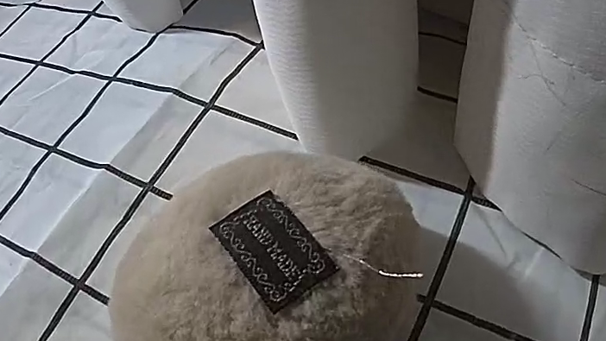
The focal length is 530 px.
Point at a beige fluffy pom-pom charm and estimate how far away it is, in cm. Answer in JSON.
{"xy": [264, 293], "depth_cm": 10.3}
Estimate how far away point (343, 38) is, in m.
0.128
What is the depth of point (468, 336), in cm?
13.4
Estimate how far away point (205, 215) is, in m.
0.118
